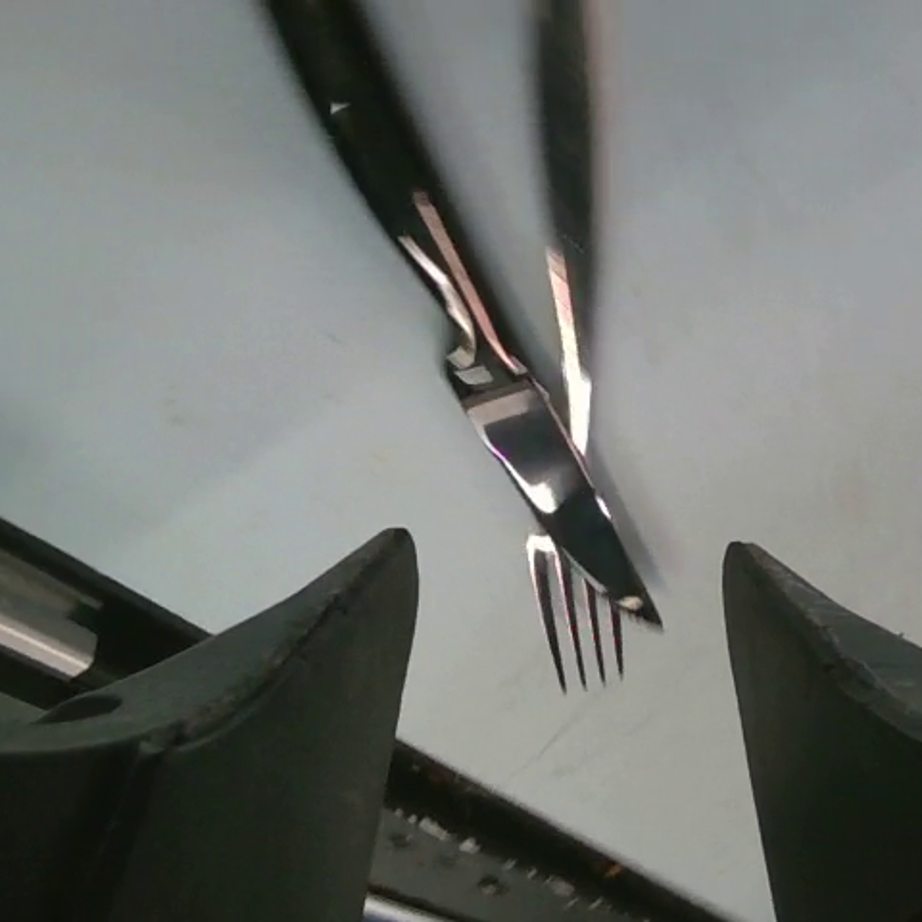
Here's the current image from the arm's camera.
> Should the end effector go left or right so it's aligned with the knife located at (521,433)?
Left.
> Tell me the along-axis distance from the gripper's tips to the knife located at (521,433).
Approx. 5.6 cm.
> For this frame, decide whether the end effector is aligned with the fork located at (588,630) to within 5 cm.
No.
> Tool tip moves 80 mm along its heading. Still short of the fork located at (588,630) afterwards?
No.
